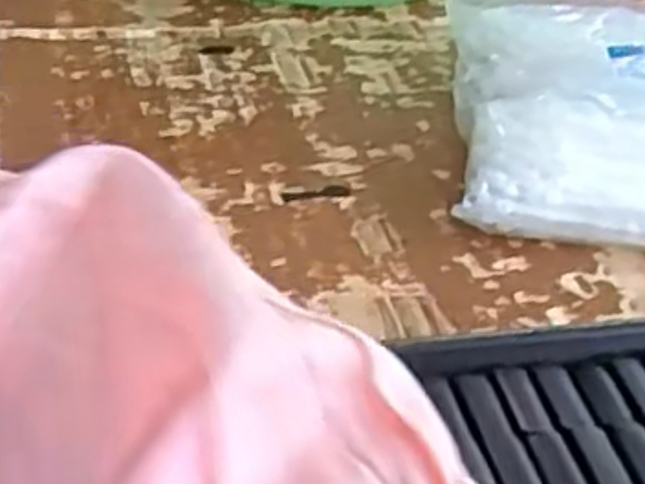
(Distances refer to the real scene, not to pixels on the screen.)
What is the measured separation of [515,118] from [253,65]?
0.171 m

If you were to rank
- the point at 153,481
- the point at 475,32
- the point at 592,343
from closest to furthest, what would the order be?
the point at 153,481 < the point at 592,343 < the point at 475,32

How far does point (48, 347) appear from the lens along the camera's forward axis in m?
0.250

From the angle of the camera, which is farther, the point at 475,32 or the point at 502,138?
the point at 475,32

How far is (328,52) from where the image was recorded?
2.138 feet

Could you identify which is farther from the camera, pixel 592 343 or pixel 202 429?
pixel 592 343

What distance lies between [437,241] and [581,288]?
0.067 m

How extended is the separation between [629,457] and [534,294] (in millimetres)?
107

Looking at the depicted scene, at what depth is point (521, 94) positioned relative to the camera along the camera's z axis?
1.839 feet

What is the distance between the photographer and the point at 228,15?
2.237ft

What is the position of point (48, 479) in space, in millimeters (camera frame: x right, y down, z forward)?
(-62, 53, 243)

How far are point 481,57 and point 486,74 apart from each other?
18 mm

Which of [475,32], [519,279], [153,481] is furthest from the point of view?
[475,32]

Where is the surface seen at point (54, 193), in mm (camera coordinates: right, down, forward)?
(-64, -12, 254)

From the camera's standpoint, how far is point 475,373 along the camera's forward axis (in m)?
0.412

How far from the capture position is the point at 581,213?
49.6 centimetres

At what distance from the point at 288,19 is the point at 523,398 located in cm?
35.4

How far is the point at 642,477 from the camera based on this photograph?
37.6 cm

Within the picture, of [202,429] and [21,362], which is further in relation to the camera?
[21,362]

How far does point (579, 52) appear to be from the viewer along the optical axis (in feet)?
1.928

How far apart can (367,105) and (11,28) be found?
224 mm

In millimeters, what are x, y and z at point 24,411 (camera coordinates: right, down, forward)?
(-69, 39, 247)

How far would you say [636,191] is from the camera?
50.4 cm
